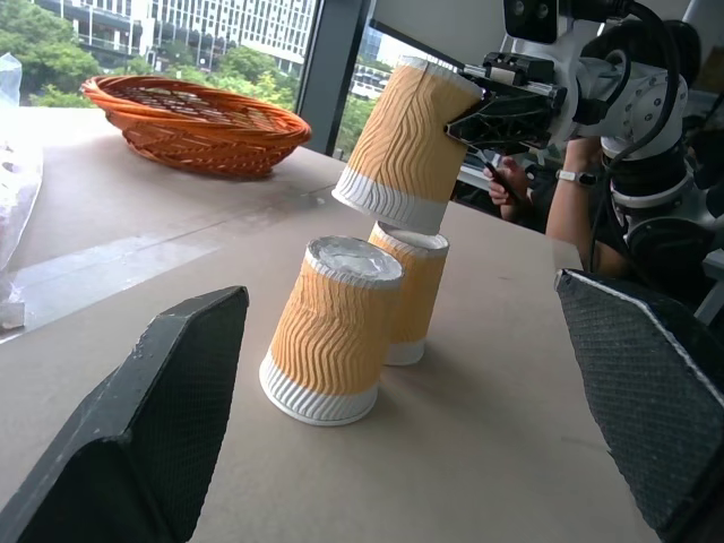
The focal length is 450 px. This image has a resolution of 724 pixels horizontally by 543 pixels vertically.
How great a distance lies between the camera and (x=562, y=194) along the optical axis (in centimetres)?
86.9

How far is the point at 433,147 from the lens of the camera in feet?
0.819

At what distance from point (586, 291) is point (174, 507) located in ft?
0.269

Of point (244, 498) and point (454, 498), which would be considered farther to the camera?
point (454, 498)

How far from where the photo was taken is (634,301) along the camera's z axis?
0.242 ft

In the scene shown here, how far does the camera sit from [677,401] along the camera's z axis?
0.209 feet

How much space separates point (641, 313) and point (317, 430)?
19.2 centimetres

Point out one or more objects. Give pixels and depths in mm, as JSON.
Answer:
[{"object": "held cup", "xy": [408, 143], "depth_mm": 248}]

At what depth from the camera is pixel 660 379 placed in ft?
0.220

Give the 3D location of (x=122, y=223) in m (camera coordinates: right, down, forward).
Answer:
(-0.205, -0.043, 0.382)

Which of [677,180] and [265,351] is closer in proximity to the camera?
[265,351]

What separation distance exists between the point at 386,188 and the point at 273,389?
12.8 centimetres

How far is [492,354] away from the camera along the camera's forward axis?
355 millimetres

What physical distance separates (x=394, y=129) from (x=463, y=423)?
176 mm

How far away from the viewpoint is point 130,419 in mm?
57

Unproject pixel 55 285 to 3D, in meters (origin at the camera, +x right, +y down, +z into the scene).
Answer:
(-0.193, 0.008, 0.280)

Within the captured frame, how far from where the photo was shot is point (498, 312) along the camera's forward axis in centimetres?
42.7
